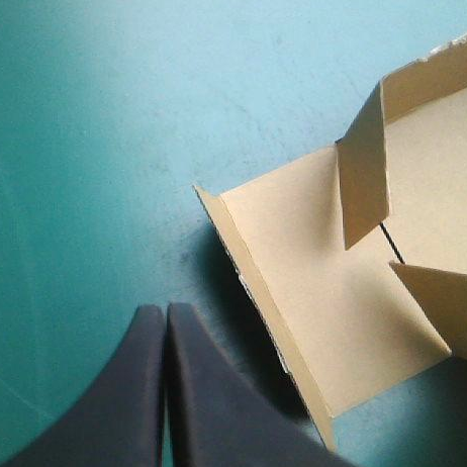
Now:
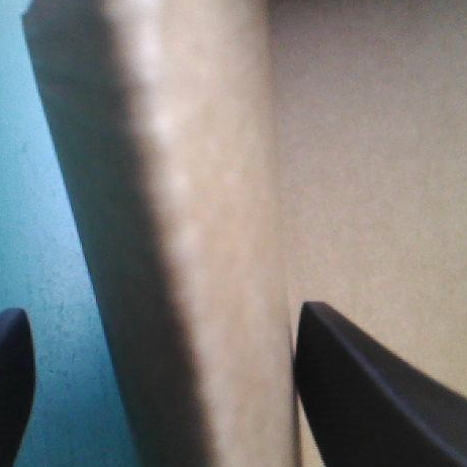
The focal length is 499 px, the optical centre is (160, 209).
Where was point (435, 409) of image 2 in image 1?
on the gripper
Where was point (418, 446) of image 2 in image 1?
on the gripper
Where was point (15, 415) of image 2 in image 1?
on the gripper
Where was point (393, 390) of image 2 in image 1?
on the gripper
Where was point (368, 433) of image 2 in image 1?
on the gripper
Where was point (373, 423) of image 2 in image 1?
on the gripper
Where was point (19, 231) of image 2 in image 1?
[295, 120]
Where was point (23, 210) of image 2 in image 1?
[296, 102]
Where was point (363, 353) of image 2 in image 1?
on the gripper
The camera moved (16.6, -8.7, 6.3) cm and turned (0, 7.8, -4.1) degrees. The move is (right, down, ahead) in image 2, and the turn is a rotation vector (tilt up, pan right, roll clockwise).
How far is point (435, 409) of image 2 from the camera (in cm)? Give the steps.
Match in image 1: it moves with the camera, so can't triangulate
Estimated depth ≈ 7.4 cm
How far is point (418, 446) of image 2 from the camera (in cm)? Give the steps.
Match in image 1: it moves with the camera, so can't triangulate
Estimated depth ≈ 6.7 cm
